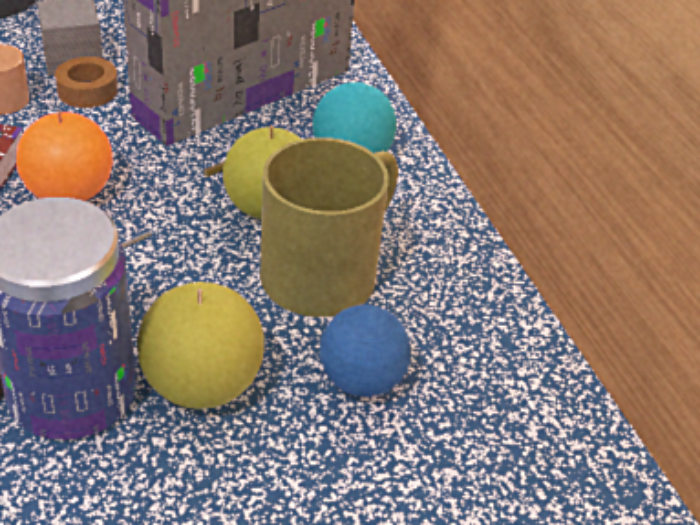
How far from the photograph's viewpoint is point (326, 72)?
3.016 ft

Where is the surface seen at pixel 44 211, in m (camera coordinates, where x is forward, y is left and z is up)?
(0.566, 0.170, 0.028)

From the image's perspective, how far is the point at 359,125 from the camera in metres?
0.79

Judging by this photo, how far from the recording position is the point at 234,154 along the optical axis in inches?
29.25

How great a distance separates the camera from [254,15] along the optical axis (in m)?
0.82

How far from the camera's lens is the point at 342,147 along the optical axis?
704 millimetres

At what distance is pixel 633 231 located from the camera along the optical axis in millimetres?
860

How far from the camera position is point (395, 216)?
2.593ft

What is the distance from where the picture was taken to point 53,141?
28.60 inches

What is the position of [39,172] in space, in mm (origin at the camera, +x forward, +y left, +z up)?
(728, 223, 64)

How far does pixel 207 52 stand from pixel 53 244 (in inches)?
12.08

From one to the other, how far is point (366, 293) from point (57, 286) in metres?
0.25
